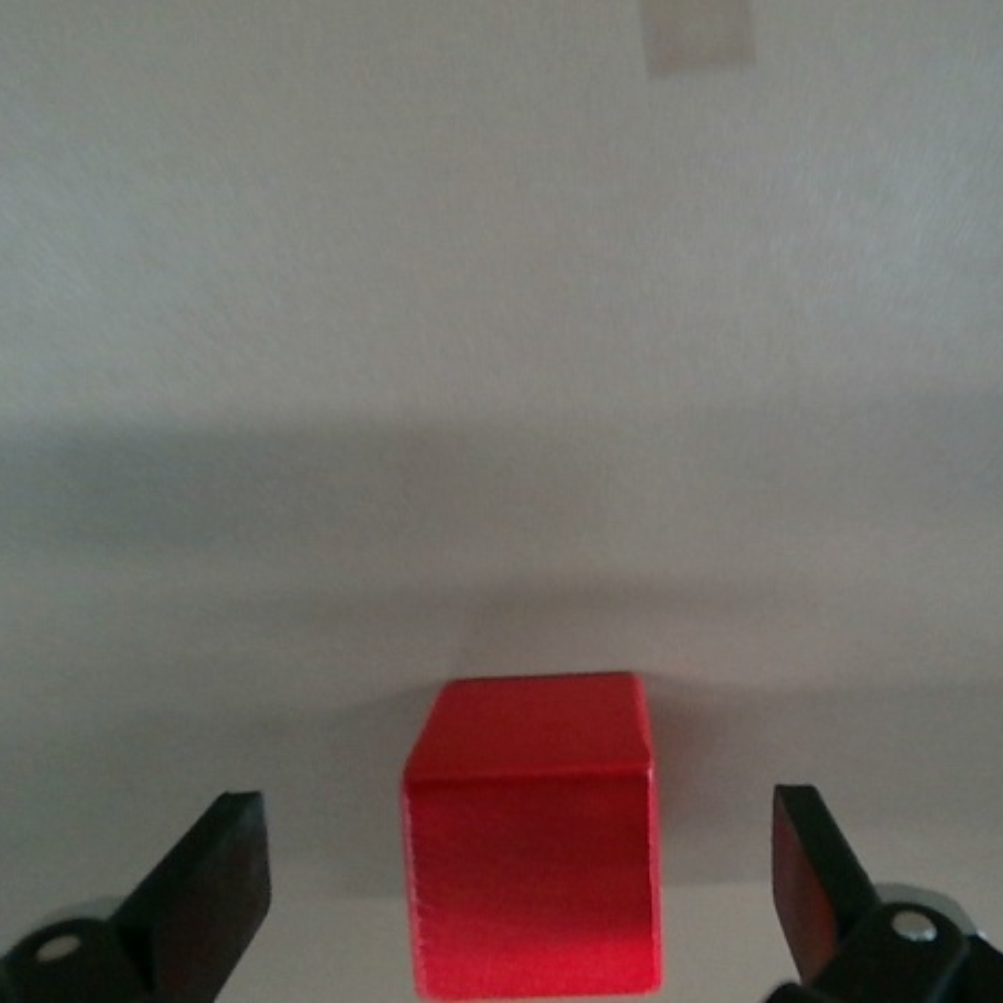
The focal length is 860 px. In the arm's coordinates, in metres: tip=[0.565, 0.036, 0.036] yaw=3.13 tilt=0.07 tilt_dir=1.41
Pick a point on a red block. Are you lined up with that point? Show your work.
Red block: at (531, 831)
Where the gripper would land: (525, 806)
Gap right in the image ≈ 0.001 m
Gap up in the image ≈ -0.003 m
Image right, in the arm's axes = (cos(yaw), sin(yaw)) = (cos(3.13), sin(3.13)) = (-1.000, 0.012)
Image up, in the arm's axes = (-sin(yaw), cos(yaw)) = (-0.012, -1.000)
Move = gap right * image right + gap up * image up = 0.001 * (-1.000, 0.012) + (-0.003) * (-0.012, -1.000) = (-0.001, 0.003) m
Target = tip + move = (0.565, 0.036) + (-0.001, 0.003) = (0.564, 0.039) m
Distance to move = sqrt((-0.001)^2 + 0.003^2) = 0.003 m
Lined up (within 0.02 m)? 0.003 < 0.02, so yes
